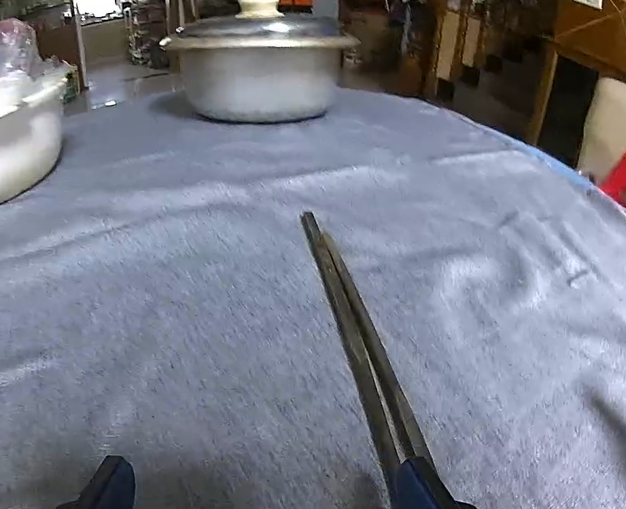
Input: From where this photo was taken, how far away is the point at (346,149)?
[A] 36.5 centimeters [B] 26.0 centimeters [C] 13.2 centimeters [D] 18.5 centimeters
Output: [A]
Input: From where this photo was taken, how far away is the point at (546,473)?
[A] 12.7 centimeters [B] 24.1 centimeters
Output: [A]
Input: From where this photo was taken, how far away is the point at (88,157)?
[A] 8.7 centimeters [B] 34.0 centimeters [C] 67.4 centimeters [D] 17.2 centimeters
Output: [B]
Input: From where this photo was taken, how far away is the point at (233,414)?
[A] 5.2 centimeters [B] 8.4 centimeters [C] 13.8 centimeters
Output: [C]
